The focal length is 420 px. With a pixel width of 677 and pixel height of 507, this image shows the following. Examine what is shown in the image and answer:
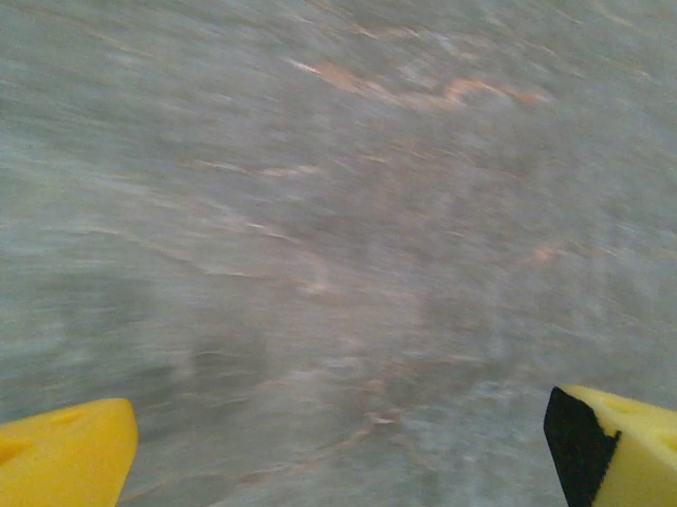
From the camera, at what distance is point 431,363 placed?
211 mm

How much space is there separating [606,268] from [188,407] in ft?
0.94

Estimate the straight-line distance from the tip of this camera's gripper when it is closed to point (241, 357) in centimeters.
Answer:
8.2

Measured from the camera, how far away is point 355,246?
196 millimetres

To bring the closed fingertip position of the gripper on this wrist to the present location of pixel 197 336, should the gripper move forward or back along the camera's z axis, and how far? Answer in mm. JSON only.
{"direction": "forward", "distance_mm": 66}

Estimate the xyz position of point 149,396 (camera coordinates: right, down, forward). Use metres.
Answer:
(-0.067, 0.052, 0.150)

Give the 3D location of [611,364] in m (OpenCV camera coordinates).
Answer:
(0.192, 0.076, 0.284)

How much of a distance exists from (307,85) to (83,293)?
0.13m

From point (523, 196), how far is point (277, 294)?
0.558 ft

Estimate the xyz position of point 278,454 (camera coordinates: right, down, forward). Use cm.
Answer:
(-2.2, 8.2, 17.0)

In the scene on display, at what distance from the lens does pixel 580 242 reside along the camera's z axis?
0.917ft

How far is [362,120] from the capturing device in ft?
0.67

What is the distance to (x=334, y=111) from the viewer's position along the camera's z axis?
7.79 inches

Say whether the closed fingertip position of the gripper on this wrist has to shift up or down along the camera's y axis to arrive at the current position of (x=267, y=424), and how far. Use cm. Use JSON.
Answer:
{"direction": "down", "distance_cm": 3.4}

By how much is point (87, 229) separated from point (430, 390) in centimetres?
16.8

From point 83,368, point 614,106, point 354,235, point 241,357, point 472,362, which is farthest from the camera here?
point 614,106

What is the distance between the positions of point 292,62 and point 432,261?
0.389 feet

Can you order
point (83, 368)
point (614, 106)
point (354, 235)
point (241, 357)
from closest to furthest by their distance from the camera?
point (83, 368)
point (241, 357)
point (354, 235)
point (614, 106)

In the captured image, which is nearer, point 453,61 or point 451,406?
point 451,406

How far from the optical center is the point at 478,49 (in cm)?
25.0

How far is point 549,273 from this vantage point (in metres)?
0.26

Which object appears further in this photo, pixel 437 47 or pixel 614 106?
pixel 614 106

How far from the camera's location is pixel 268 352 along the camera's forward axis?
172mm

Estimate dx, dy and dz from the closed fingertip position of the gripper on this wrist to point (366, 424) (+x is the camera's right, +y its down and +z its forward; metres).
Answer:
(0.014, 0.043, 0.097)

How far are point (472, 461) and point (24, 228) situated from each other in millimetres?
226

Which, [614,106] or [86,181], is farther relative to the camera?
[614,106]

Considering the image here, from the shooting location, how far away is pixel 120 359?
14.6 cm
